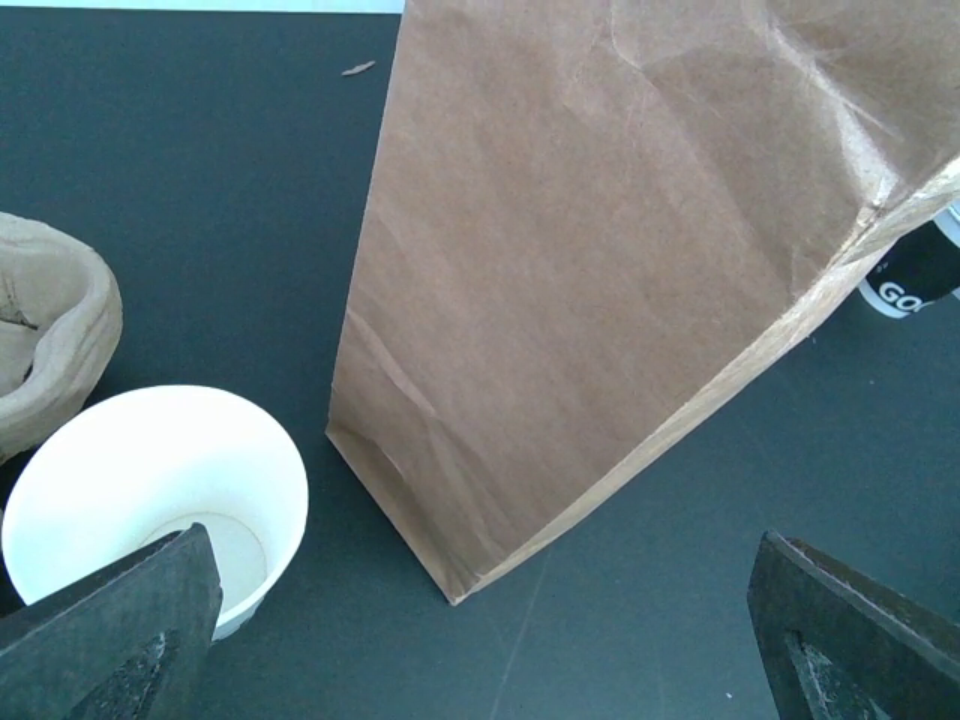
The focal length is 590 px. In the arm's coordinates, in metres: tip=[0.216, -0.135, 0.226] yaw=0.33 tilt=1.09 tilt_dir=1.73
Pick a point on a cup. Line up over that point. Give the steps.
Cup: pixel (158, 461)
Going straight down, the gripper lands at: (340, 699)
Offset right in the image ≈ -0.090 m
Offset up in the image ≈ 0.073 m
Image right, in the arm's axes = (cos(yaw), sin(yaw)) = (cos(0.33), sin(0.33)) = (0.946, 0.324)
Image up, in the arm's axes = (-sin(yaw), cos(yaw)) = (-0.324, 0.946)
Move = offset right * image right + offset up * image up = -0.090 * (0.946, 0.324) + 0.073 * (-0.324, 0.946) = (-0.109, 0.040) m
Target = tip + move = (0.216, -0.135) + (-0.109, 0.040) = (0.107, -0.095) m
Distance to move = sqrt((-0.109)^2 + 0.040^2) = 0.116 m
Lined up before the move (within 0.02 m)? 0.116 >= 0.02, so no
